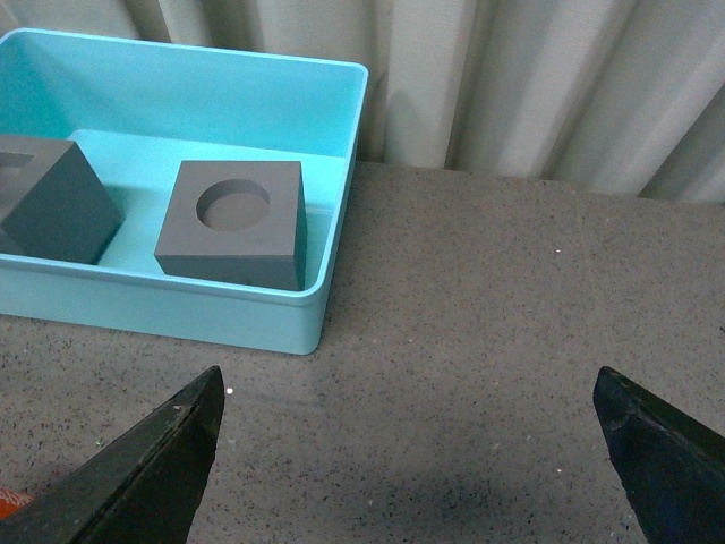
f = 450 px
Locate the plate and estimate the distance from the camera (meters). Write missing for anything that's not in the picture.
missing
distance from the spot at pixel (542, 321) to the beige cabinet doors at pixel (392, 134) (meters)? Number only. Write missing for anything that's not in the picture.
missing
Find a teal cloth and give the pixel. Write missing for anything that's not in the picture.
missing
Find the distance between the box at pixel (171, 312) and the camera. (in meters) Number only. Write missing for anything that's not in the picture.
0.291
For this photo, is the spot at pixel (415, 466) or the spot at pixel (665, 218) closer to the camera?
spot at pixel (415, 466)
